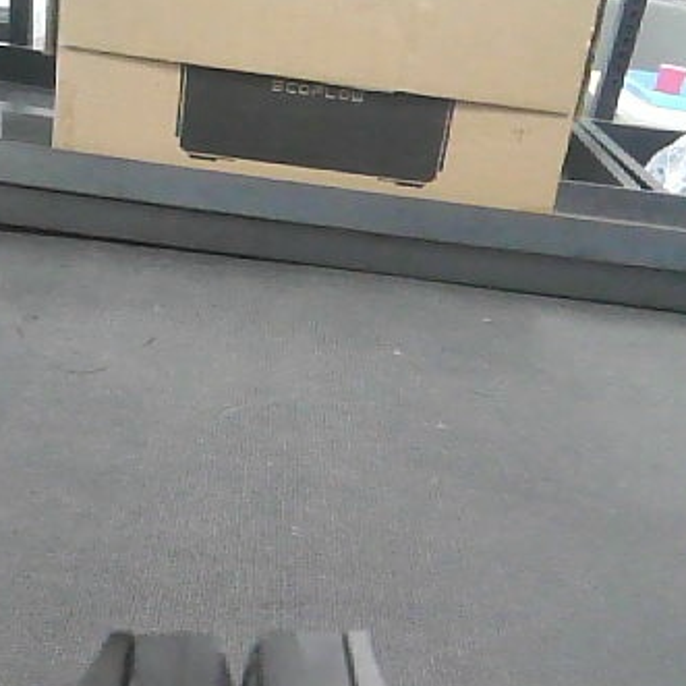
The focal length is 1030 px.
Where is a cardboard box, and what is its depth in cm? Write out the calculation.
Pixel: (401, 75)
Edges: (59, 82), (579, 82)
Size in pixels = 579 - 59 = 520 px
Physical size: about 45.9 cm
Depth = focal length * physical size / size in pixels = 1030 * 45.9 / 520 = 90.9 cm
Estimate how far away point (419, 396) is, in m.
0.755
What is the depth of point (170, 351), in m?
0.780
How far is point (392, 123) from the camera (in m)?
0.928
